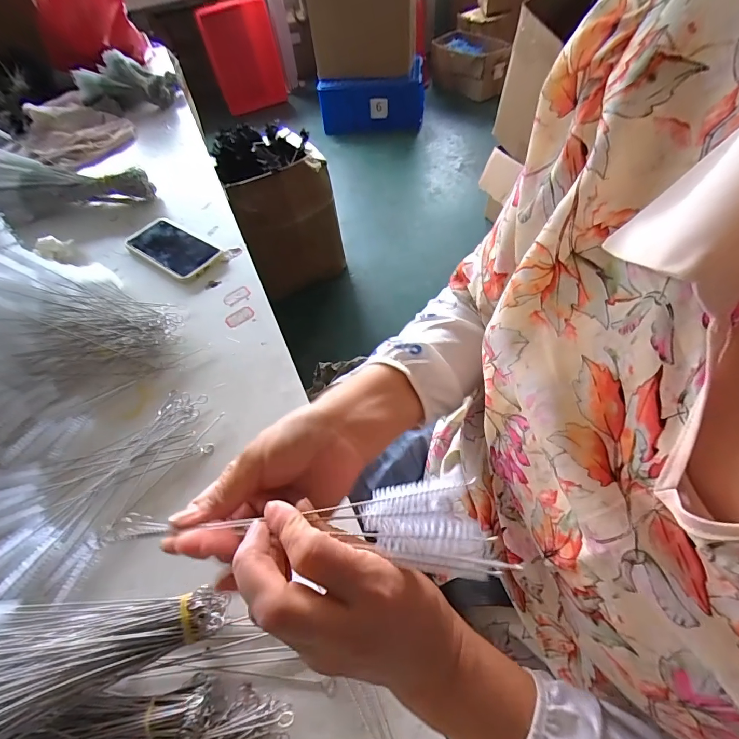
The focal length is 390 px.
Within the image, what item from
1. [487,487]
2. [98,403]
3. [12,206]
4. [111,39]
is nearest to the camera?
[487,487]

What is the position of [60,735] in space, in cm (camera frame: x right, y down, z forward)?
(-19.8, 23.4, 24.8)

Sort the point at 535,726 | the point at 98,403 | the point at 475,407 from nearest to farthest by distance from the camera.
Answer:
the point at 535,726 < the point at 475,407 < the point at 98,403

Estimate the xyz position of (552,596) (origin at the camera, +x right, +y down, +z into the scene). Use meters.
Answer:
(0.115, 0.142, 0.242)

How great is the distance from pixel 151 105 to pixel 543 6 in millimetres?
1039

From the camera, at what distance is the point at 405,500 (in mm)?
213

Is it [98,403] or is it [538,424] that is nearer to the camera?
[538,424]

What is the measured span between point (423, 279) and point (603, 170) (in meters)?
1.61

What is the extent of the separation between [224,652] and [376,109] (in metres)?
2.56

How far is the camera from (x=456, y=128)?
2.20 metres

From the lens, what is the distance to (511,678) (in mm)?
210

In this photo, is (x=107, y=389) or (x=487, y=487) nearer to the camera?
(x=487, y=487)

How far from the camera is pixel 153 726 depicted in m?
0.25

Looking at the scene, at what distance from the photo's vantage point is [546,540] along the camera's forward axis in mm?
228

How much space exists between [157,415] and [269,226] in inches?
39.16

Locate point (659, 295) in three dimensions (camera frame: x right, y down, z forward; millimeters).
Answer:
(126, -32, 168)

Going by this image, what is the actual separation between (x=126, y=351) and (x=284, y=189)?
912mm

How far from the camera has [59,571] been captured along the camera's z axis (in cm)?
32.7

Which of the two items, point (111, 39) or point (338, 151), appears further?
point (338, 151)

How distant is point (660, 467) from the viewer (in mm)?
172

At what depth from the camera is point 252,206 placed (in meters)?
1.20

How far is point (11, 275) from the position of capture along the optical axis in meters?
0.43

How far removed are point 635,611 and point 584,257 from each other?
0.17 m
